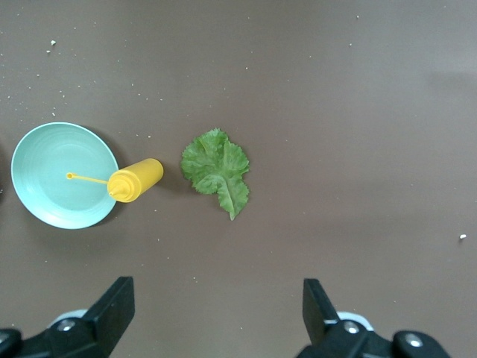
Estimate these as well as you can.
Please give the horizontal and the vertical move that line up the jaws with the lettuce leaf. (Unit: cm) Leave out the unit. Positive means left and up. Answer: 3.4, 4.7
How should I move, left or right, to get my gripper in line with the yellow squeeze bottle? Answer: left
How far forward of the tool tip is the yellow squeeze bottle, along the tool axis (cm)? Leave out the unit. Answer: 24.1
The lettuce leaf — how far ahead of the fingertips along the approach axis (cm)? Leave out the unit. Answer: 37.9
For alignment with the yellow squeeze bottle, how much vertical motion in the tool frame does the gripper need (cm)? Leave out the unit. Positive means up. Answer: 2.9
